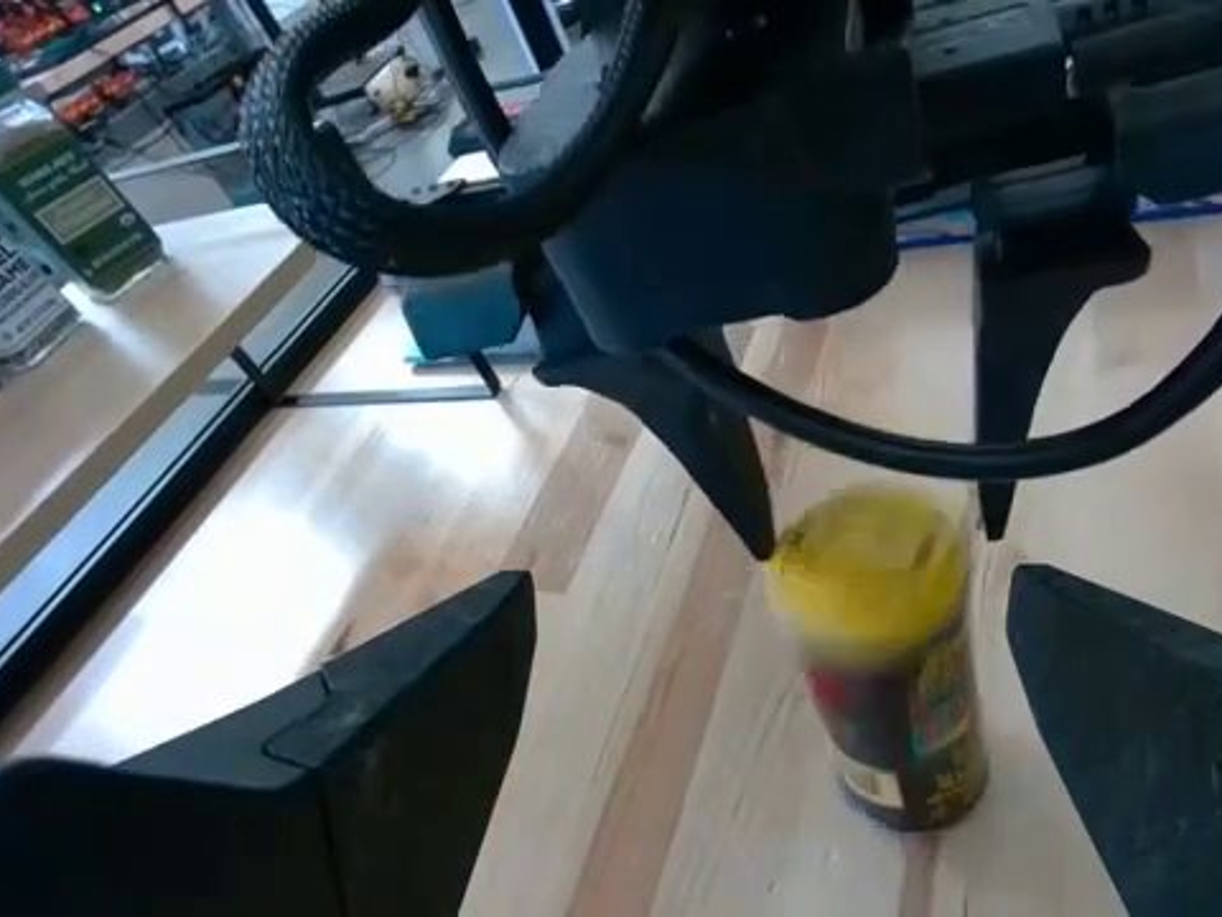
Q1. Not the length, the width: how wide is the yellow-lidded spice jar at pixel <889, 648>?
A) 0.234 m B) 0.043 m C) 0.076 m D) 0.133 m
A1. B

Q2. What depth does the camera see the yellow-lidded spice jar at pixel <889, 648> at?
A) 0.190 m B) 0.384 m C) 0.774 m D) 1.562 m
A2. A

